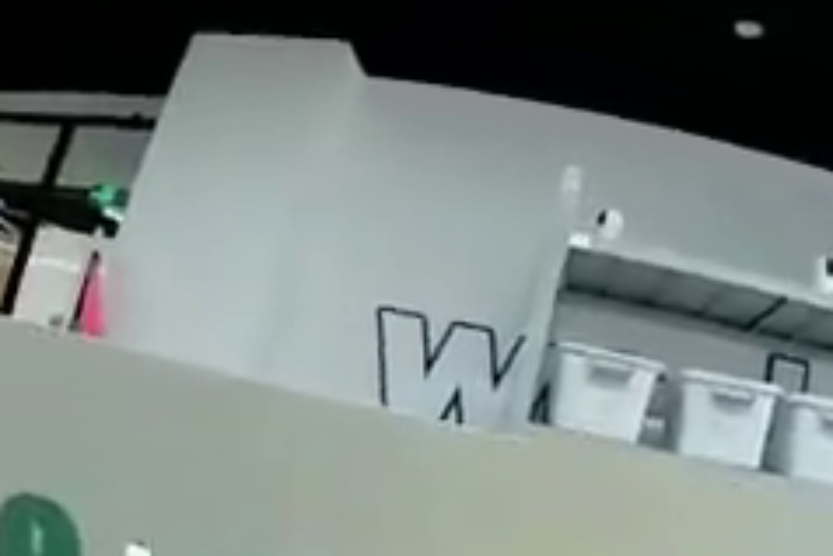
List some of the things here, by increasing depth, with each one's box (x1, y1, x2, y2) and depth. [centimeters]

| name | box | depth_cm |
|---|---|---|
| white storage bin | [550, 343, 662, 444] | 200.6 |
| white storage bin | [672, 371, 780, 469] | 201.1 |

